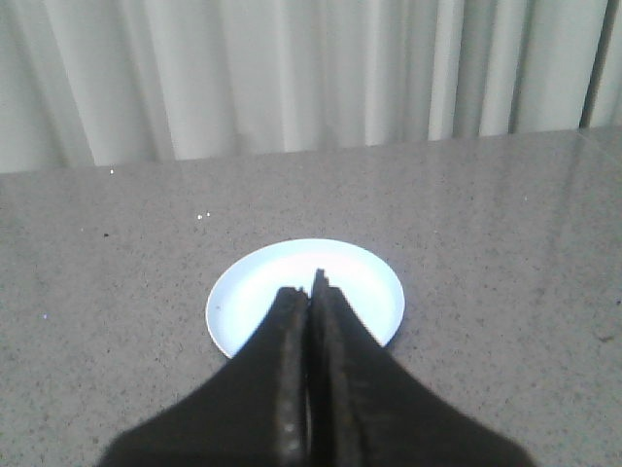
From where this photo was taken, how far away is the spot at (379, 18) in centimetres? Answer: Roughly 66.4 centimeters
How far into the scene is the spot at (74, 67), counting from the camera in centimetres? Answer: Roughly 68.3 centimeters
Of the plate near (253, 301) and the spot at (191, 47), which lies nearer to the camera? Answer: The plate near (253, 301)
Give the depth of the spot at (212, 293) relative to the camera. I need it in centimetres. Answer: Roughly 45.8 centimeters
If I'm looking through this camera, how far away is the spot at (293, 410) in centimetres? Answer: Roughly 6.9 centimeters
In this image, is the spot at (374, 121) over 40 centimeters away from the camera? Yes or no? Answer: Yes
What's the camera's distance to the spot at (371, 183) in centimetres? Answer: Roughly 65.9 centimeters
